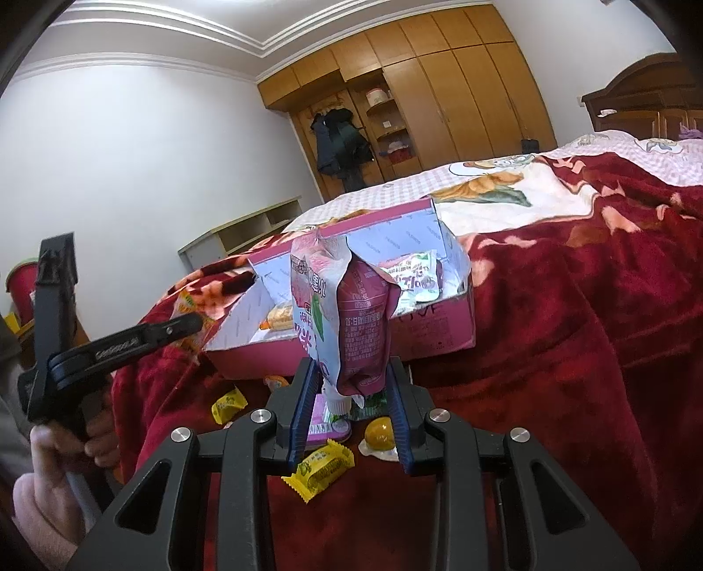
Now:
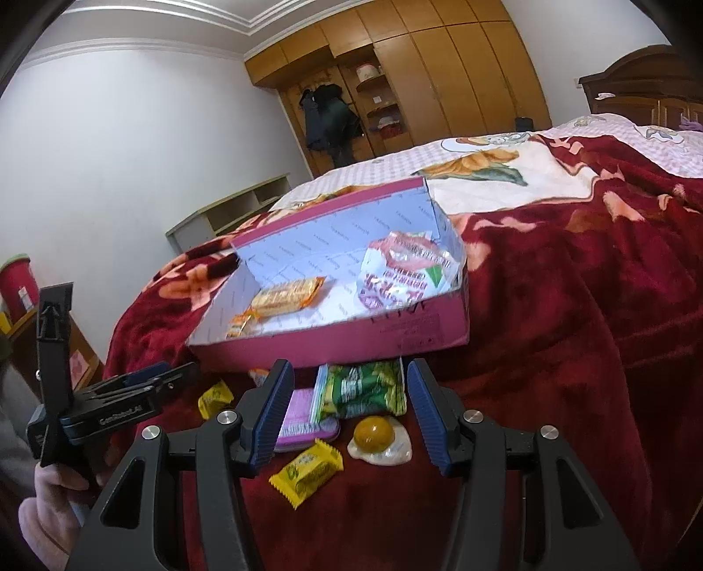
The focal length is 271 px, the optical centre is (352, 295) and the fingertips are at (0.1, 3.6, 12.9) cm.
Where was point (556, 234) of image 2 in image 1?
[556, 248]
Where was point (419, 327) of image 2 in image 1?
[429, 330]
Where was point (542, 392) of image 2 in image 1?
[543, 389]
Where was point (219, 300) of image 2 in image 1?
[235, 312]
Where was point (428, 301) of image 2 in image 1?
[437, 305]
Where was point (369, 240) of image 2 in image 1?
[380, 260]
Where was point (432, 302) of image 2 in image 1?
[441, 305]
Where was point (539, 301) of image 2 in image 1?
[539, 309]
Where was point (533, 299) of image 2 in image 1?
[533, 307]
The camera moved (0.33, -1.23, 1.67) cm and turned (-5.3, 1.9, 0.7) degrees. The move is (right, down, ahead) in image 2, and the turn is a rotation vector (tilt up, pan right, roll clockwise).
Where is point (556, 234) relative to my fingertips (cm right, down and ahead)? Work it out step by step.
Match in image 1: (556, 248)
Lens distortion: too large to triangulate
Depth by eye: about 18.8 cm
Right of the camera: about 18.3 cm
Down from the camera: about -5.5 cm
From the fingertips = (right, down, depth) - fingertips = (18.3, -5.5, 18.8) - (0.1, 3.6, 12.9) = (18.2, -9.1, 5.9) cm
Would the fingertips close on that exact spot? no
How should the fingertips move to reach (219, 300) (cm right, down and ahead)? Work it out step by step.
Match in image 1: (235, 312)
Lens distortion: too large to triangulate
Depth by eye: about 31.7 cm
Right of the camera: about -17.1 cm
Down from the camera: about 0.7 cm
From the fingertips = (right, down, depth) - fingertips = (-17.1, 0.7, 31.7) - (0.1, 3.6, 12.9) = (-17.2, -2.9, 18.8) cm
Would the fingertips close on that exact spot? no
